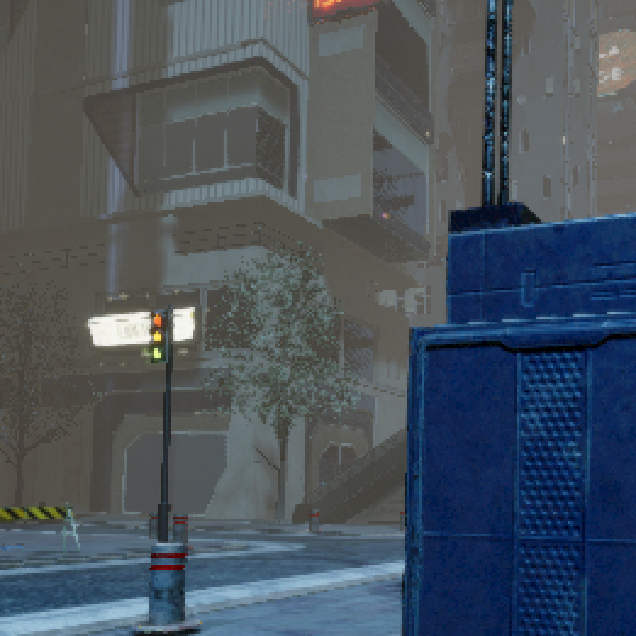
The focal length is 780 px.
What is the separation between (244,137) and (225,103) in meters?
1.79

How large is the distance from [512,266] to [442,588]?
1.25 m

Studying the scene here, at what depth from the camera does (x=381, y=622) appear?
572 cm

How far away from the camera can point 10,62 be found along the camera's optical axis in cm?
4068

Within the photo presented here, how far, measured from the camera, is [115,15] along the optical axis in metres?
37.5

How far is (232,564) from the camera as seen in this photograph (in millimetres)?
10809

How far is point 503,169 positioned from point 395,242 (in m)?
29.4

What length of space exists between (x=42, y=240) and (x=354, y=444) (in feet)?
52.9

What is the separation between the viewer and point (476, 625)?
2.70m

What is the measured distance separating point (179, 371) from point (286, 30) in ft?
45.9

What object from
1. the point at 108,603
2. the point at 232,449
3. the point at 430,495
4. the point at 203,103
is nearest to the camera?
the point at 430,495

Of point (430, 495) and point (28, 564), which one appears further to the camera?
point (28, 564)

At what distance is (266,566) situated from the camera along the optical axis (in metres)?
10.4

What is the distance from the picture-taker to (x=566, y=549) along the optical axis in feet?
8.45

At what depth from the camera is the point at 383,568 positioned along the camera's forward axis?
10.1 metres

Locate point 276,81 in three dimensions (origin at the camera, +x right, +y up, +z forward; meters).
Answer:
(-1.20, 8.90, 34.25)

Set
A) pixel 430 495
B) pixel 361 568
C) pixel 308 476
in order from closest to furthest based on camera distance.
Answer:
pixel 430 495 → pixel 361 568 → pixel 308 476

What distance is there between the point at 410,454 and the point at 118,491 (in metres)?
31.4

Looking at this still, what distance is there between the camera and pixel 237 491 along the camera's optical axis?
96.6 feet

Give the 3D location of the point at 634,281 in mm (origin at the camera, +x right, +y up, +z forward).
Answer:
(1121, 132, 2674)

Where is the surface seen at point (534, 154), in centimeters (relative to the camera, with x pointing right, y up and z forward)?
(1321, 952, 4782)

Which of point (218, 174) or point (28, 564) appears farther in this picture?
point (218, 174)

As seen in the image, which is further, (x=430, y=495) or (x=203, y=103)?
(x=203, y=103)
